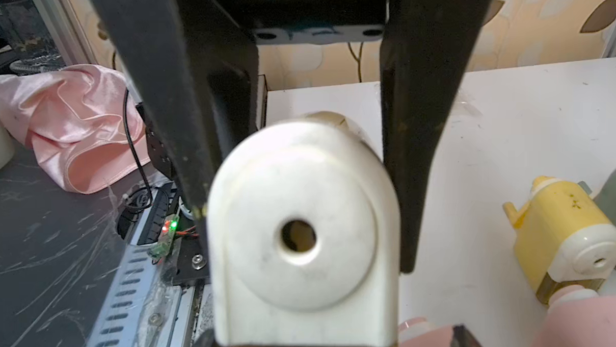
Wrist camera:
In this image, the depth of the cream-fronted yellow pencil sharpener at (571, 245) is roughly 26.1 cm.
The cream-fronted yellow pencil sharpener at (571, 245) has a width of 8.3 cm.
